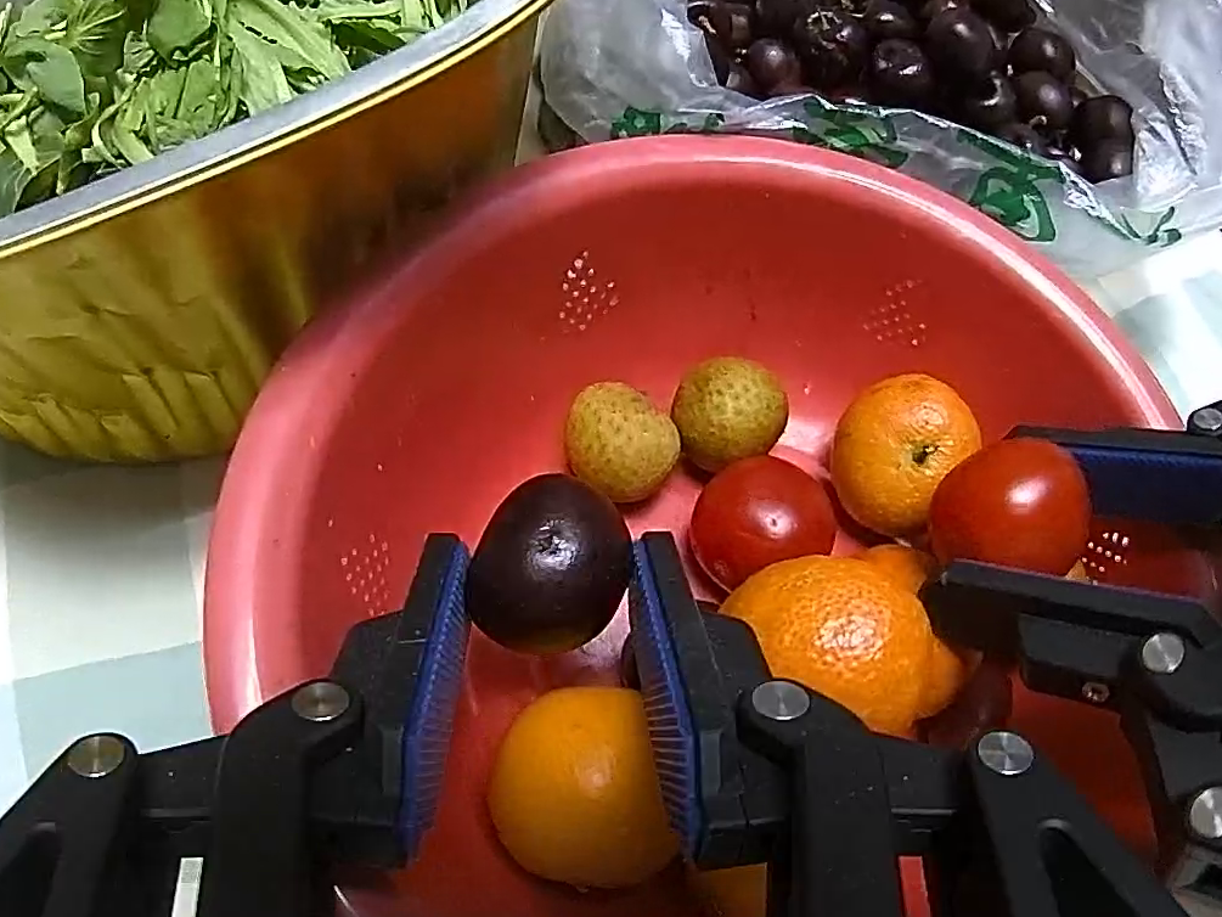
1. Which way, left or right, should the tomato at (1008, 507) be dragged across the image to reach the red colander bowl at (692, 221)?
Left.
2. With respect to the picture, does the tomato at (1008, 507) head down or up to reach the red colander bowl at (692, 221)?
Up.
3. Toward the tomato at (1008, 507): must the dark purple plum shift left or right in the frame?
Right.
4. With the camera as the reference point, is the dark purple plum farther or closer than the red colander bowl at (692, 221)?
Closer.
